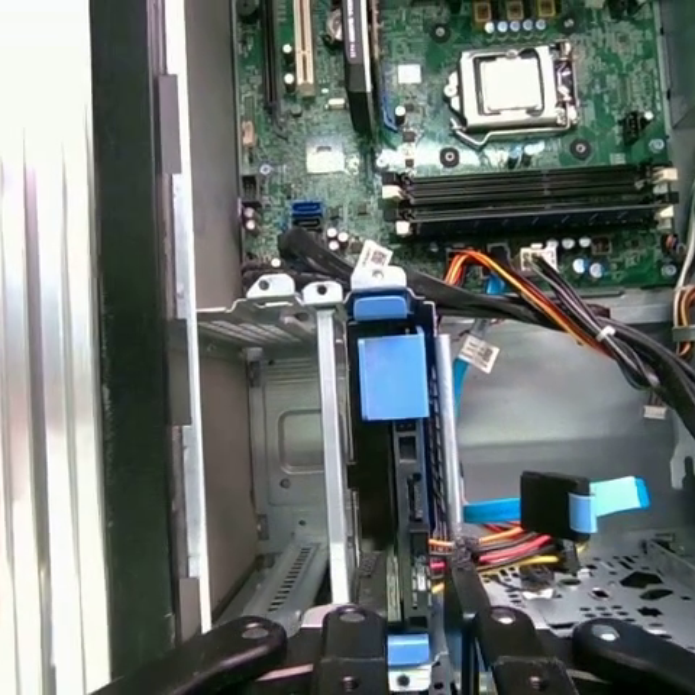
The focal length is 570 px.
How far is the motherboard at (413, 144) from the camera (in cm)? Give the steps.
Physical size: about 24.1 cm
Edge pixels: (242, 144), (668, 144)
Size in pixels = 668 - 242 = 426 px
Depth = focal length * physical size / size in pixels = 570 * 24.1 / 426 = 32.2 cm
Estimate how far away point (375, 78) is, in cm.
27.2
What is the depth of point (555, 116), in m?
0.321
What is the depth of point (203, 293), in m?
0.245
